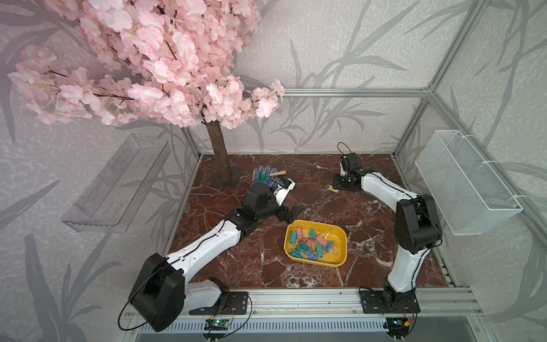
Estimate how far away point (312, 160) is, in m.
1.208
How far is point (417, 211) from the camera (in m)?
0.557
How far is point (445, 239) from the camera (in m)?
0.908
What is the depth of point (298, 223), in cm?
88.7
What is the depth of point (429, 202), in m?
0.521
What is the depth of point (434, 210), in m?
0.521
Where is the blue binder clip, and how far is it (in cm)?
(330, 243), 87.8 cm
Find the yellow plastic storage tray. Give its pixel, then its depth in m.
(338, 234), 0.902 m
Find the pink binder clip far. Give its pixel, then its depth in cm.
(321, 240), 87.1 cm
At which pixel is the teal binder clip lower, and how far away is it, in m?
(293, 236), 0.889 m
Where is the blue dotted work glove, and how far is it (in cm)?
(262, 173), 113.7 cm
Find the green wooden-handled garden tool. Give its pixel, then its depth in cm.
(261, 177), 111.9 cm
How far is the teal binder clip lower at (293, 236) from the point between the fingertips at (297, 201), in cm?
19.5
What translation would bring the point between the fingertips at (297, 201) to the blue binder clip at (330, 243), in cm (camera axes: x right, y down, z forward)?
14.4, 19.1, 8.9
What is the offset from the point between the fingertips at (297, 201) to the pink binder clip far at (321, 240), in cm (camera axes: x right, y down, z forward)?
10.4, 17.5, 8.2
